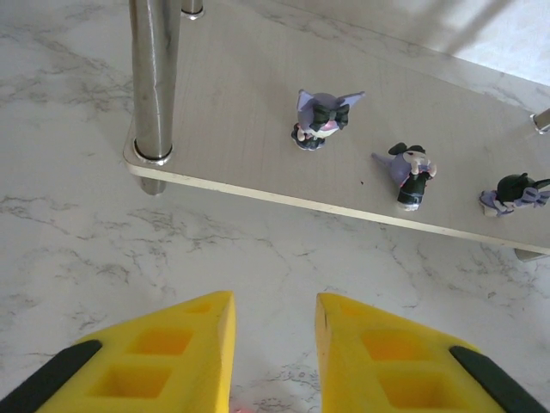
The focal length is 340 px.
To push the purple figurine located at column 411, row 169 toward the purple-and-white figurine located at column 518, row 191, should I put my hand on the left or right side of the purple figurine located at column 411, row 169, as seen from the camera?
left

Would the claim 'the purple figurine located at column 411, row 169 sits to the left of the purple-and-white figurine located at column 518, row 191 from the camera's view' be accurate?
yes

